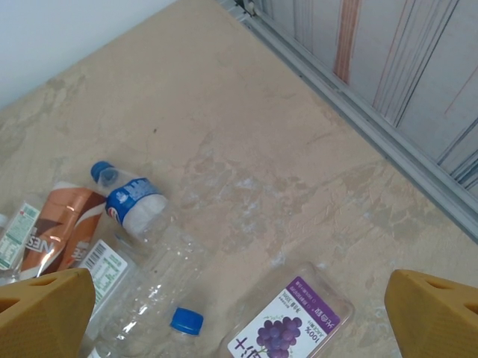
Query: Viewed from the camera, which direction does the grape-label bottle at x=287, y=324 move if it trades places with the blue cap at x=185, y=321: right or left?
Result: Left.
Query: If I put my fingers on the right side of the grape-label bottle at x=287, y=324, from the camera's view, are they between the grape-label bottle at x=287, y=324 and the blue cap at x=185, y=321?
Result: No.
